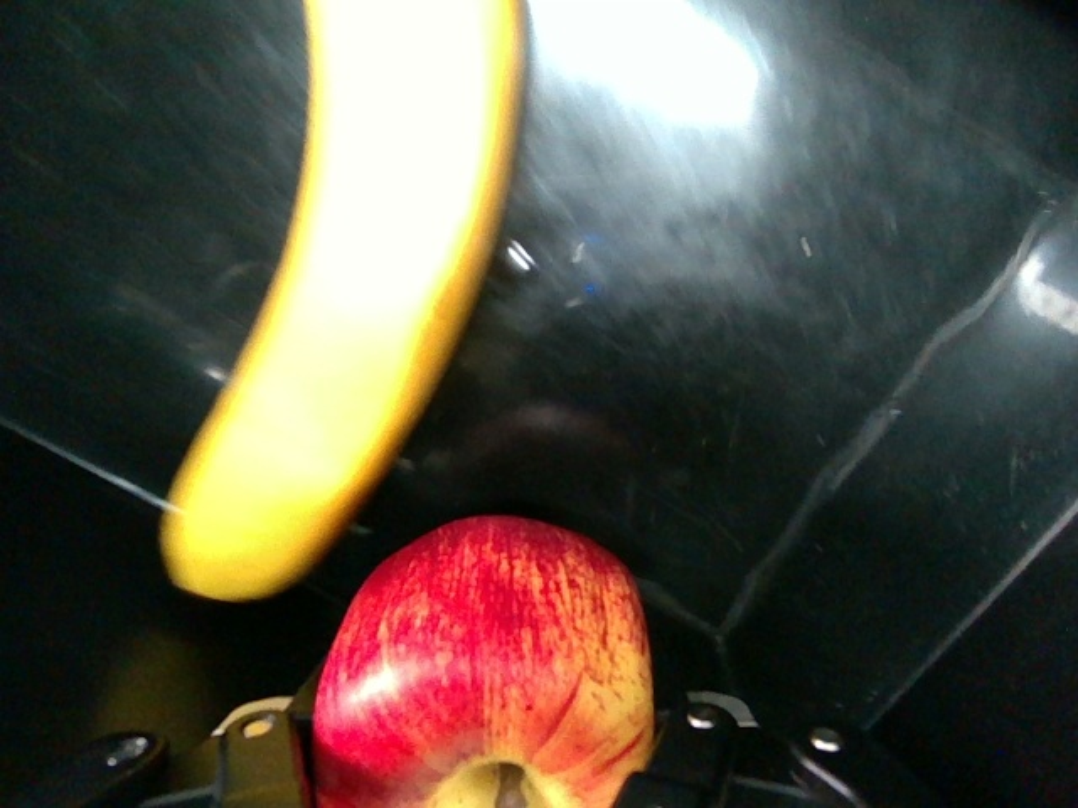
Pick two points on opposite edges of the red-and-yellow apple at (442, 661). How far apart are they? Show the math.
Real span: about 5.7 cm
Opposite edges: (325, 661), (651, 661)
Span in pixels = 651 - 325 = 326 px
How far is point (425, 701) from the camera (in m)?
0.101
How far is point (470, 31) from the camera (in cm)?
10.8
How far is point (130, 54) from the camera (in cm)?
15.2
